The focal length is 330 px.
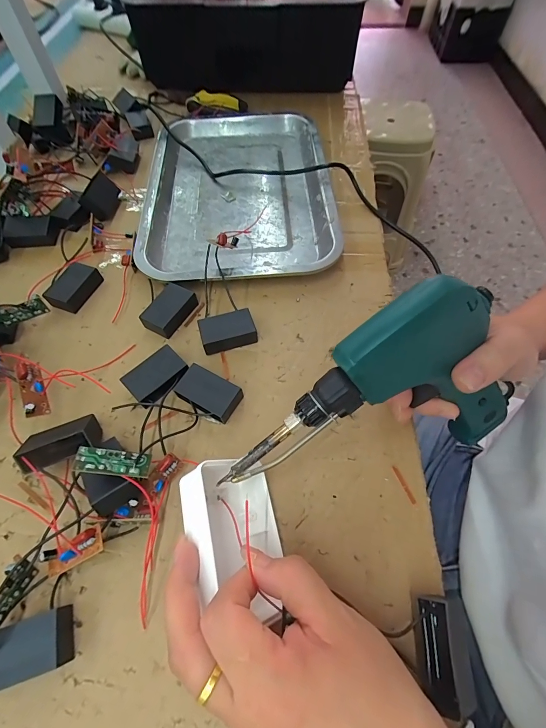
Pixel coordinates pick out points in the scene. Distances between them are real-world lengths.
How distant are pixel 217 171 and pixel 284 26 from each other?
253 millimetres

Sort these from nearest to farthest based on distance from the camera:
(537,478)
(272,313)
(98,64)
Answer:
1. (537,478)
2. (272,313)
3. (98,64)

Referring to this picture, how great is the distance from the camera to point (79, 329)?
1.017ft

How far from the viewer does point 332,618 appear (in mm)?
154

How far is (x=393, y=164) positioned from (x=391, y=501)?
1.172 meters

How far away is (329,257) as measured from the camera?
32.1 centimetres

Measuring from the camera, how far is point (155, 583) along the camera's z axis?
209 millimetres

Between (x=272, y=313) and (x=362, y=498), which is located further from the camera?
(x=272, y=313)

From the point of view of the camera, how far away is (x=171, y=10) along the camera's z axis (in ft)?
1.416

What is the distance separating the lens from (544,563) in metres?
0.199

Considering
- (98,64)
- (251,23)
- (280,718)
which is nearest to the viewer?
(280,718)

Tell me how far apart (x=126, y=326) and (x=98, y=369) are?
48 millimetres

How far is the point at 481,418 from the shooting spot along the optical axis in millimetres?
255

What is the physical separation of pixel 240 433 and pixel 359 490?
97mm

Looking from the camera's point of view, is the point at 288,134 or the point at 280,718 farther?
the point at 288,134

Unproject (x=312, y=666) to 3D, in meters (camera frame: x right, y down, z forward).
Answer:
(0.016, 0.124, 0.135)

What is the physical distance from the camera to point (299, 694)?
0.128m

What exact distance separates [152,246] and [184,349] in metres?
0.129

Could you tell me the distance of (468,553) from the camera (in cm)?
27.6

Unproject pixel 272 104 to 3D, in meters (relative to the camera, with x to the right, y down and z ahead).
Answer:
(0.000, -0.425, 0.538)

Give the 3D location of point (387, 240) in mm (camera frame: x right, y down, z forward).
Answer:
(455, -494, 1314)

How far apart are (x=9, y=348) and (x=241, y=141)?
1.298 ft

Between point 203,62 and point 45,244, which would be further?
point 203,62
